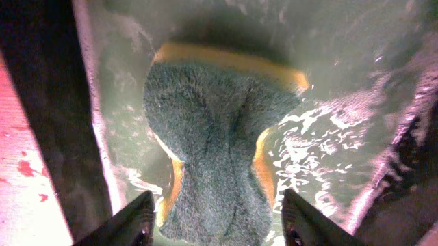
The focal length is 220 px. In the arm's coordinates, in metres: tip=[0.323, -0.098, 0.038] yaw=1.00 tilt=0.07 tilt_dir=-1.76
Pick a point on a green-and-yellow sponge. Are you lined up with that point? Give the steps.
Green-and-yellow sponge: at (212, 137)
Where the gripper would land: (219, 197)
Error right in the picture ≈ -0.004 m
Error up in the picture ≈ 0.026 m
Picture right, in the arm's axes = (cos(yaw), sin(yaw)) = (cos(1.00), sin(1.00)) = (0.540, 0.841)
Picture up, in the arm's axes = (-sin(yaw), cos(yaw)) = (-0.841, 0.540)
Move = error right × picture right + error up × picture up = -0.004 × (0.540, 0.841) + 0.026 × (-0.841, 0.540) = (-0.024, 0.011) m
Goal = tip + move = (0.323, -0.098) + (-0.024, 0.011) = (0.299, -0.087) m
Length of the move = √((-0.024)² + 0.011²) = 0.026 m
Lined up (within 0.02 m)? 0.026 ≥ 0.02, so no
